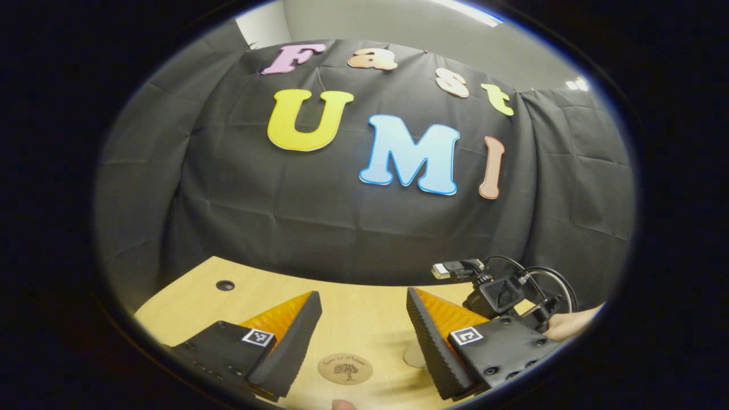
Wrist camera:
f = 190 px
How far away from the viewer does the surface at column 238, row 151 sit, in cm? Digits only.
62.7
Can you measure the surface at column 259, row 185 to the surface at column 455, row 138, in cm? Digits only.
89.8
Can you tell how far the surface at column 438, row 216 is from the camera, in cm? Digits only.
74.1
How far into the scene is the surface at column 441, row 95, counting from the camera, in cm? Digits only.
70.0
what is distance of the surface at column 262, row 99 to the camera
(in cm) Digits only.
61.7
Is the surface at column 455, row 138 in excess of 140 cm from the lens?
no
